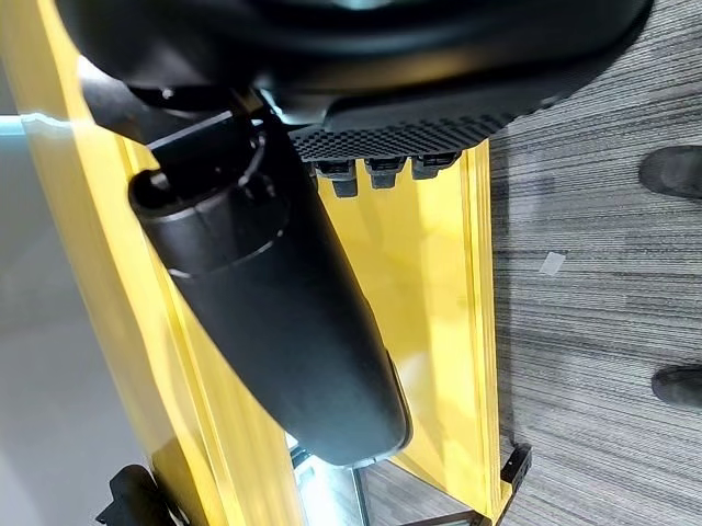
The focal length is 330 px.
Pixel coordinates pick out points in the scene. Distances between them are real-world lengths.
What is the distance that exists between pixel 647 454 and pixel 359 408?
77.7 cm

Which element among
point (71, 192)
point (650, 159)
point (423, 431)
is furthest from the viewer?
point (423, 431)

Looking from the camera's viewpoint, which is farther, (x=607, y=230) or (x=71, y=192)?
(x=607, y=230)

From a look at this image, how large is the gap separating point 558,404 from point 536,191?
16.72 inches

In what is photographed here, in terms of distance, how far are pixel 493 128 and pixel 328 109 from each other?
3.8 centimetres

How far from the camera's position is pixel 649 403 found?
551 millimetres

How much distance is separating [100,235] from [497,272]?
0.649 meters

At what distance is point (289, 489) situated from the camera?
0.907ft

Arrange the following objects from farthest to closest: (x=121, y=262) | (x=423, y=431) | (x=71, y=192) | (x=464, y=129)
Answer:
(x=423, y=431) > (x=71, y=192) > (x=121, y=262) > (x=464, y=129)

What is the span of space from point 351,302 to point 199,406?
19.9cm

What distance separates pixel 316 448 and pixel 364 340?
0.119 ft

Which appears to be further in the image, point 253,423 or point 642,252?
point 642,252

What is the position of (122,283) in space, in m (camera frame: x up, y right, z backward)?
(-0.005, -0.161, -0.239)

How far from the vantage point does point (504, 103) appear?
60mm

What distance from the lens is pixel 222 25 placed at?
0.044 m

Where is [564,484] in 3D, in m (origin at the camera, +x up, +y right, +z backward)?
(-0.444, 0.466, -0.692)

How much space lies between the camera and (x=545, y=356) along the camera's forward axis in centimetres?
64.9

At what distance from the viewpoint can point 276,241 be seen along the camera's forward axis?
0.060 meters

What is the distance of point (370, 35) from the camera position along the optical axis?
1.84 inches

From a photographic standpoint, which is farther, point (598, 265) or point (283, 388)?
point (598, 265)

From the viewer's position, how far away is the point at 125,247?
211 mm

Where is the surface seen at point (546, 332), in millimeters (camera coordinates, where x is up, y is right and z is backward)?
(-110, 392, -636)

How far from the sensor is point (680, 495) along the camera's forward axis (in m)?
0.548
